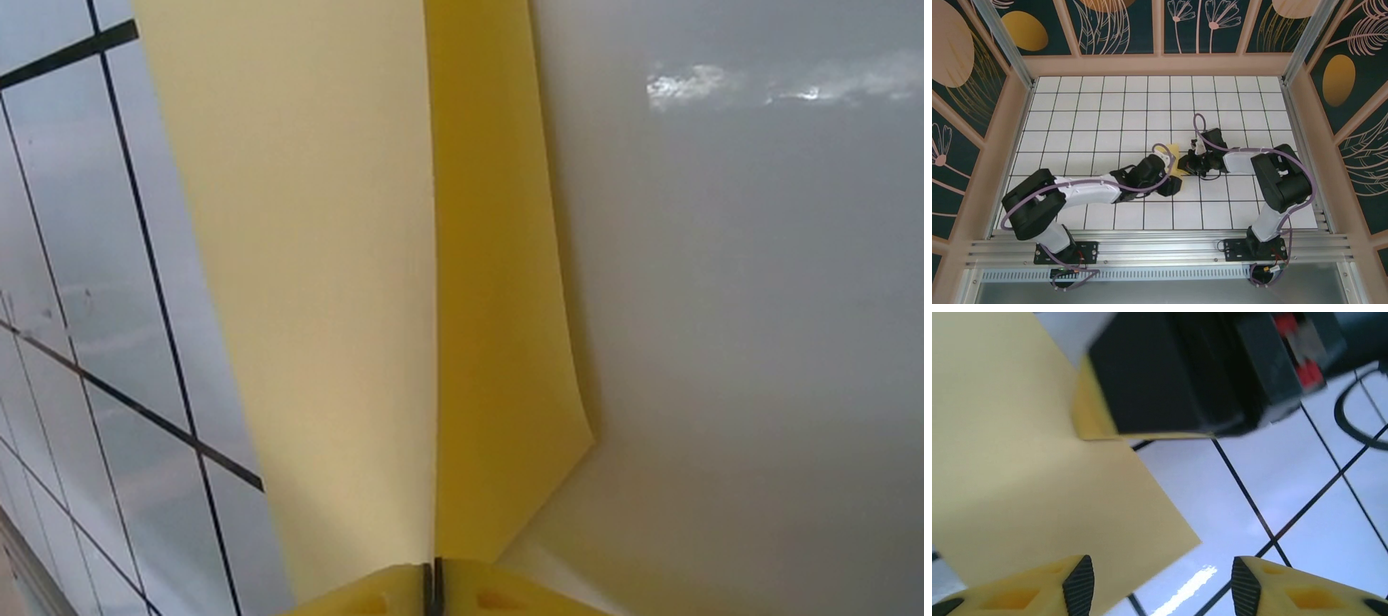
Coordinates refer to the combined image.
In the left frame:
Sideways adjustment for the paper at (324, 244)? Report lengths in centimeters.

left by 1.6 centimeters

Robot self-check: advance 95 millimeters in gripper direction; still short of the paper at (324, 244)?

no

